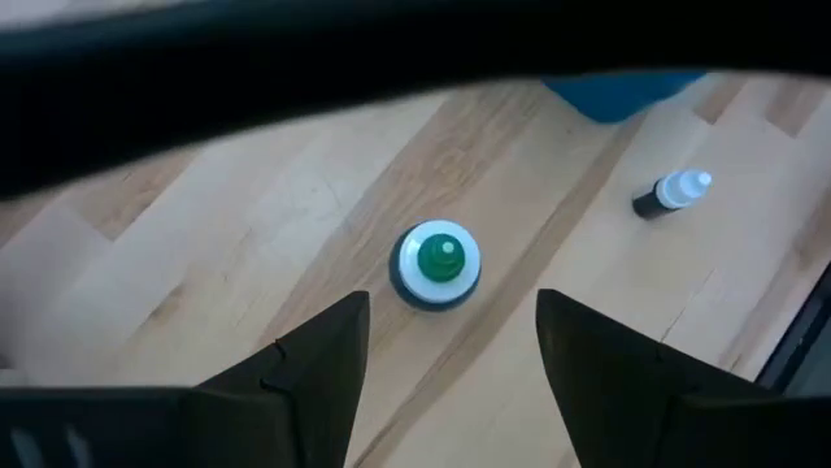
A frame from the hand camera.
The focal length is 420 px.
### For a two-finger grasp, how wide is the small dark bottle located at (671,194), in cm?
1.8 cm.

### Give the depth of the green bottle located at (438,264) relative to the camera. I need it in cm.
13.6 cm.

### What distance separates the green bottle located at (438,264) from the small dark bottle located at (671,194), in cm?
14.6 cm.

